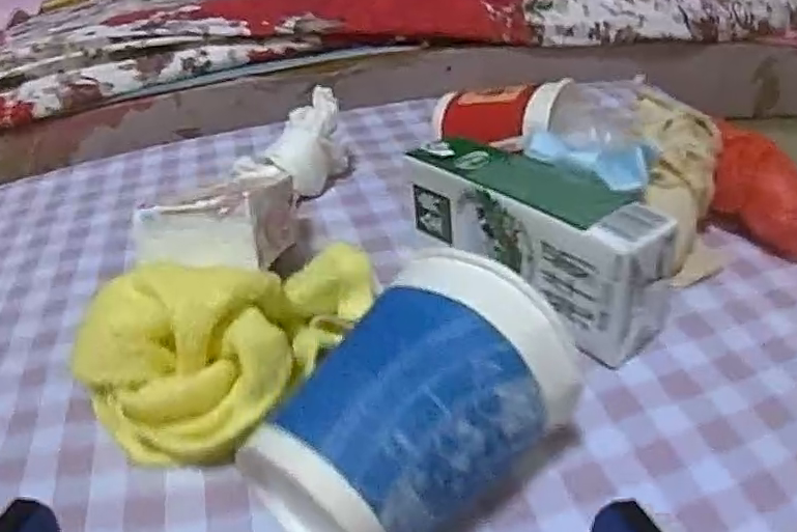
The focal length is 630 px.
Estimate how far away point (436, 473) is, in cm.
15.1
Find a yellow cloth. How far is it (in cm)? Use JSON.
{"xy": [184, 359], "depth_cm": 20.6}
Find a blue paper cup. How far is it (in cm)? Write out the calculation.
Location: (455, 372)
Endpoints: (342, 342), (489, 490)
Size in the image = √((489 - 342)² + (490 - 342)²) = 209 px
Real size ≈ 5.6 cm
Distance from the camera = focal length × real size / size in the image = 630 × 5.6 / 209 = 16.9 cm
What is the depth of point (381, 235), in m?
0.330
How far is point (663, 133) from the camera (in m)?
0.277
